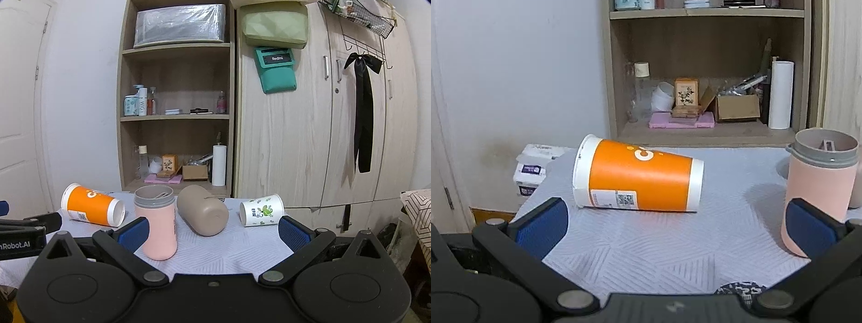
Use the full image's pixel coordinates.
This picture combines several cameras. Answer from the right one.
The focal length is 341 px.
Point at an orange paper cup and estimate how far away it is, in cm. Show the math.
Position in the image: (639, 180)
Endpoints: (573, 170), (702, 182)
Size in the image = √((702 − 573)² + (182 − 170)²) = 130 px
Real size ≈ 14.0 cm
Distance = focal length × real size / size in the image = 341 × 14.0 / 130 = 36.7 cm
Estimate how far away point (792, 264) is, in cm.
28.5
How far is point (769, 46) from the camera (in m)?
1.010
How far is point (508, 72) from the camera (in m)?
1.187
